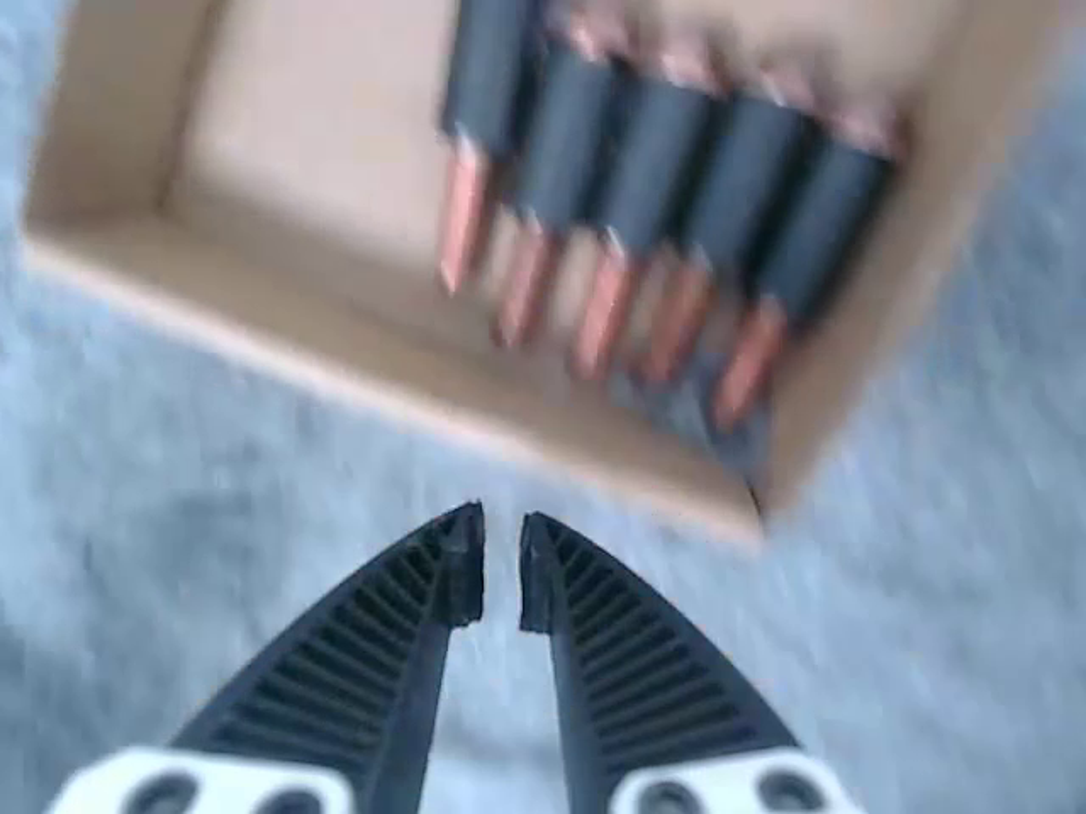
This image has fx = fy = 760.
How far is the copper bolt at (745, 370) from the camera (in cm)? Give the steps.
Real span ≈ 3.4 cm
Opposite edges: (719, 427), (778, 303)
Apparent span = √((778 - 719)² + (427 - 303)²) = 137 px
Distance from the camera = focal length × real span / apparent span = 760 × 3.4 / 137 = 18.9 cm
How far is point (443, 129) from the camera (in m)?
0.18
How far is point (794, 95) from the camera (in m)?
0.17
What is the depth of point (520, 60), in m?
0.17
